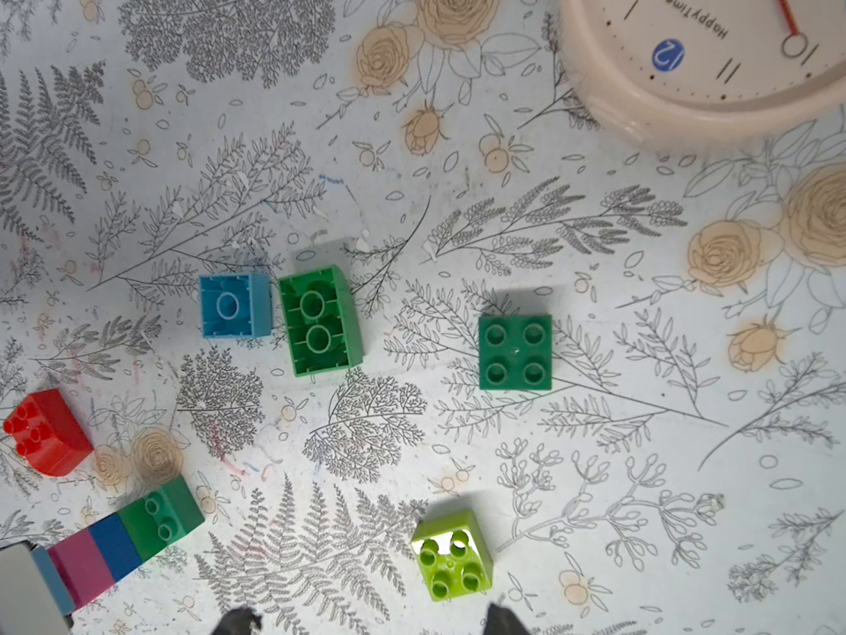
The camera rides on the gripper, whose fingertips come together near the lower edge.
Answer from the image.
Determine the axial distance between the fingertips and the dark green oblong brick at [321, 321]. Answer in a sentence. In the pointing direction, the distance still to close between the jaws and the dark green oblong brick at [321, 321] is 6.1 in.
Should the jaws be shifted right to match up with the dark green square brick at [513, 352]? Answer yes or no. Yes.
In the left-right direction, how far is the dark green oblong brick at [321, 321] from the fingers? Answer in a sentence. The lateral offset of the dark green oblong brick at [321, 321] from the gripper fingertips is 1.0 in left.
How far are you from the lime brick at [452, 557]? Measure from the fingertips. Answer in a sentence. Right now, the lime brick at [452, 557] is 5.8 in from the gripper tips.
The loose light blue brick at [234, 306] within 3 in of the fingers' ends? Answer yes or no. No.
From the end effector's own viewpoint, up or down to point at the pale pink clock? Answer in a sentence. To point right at the pale pink clock, the image-frame shift for the gripper is up.
You're trying to reach the pale pink clock. Move left or right? Answer in a sentence. With the gripper as reference, the pale pink clock sits to the right.
Approach-axis distance from fingertips to the dark green square brick at [513, 352], please. Answer in a sentence. The dark green square brick at [513, 352] lies ahead of the gripper tips, along the gripper axis, by 5.1 in.
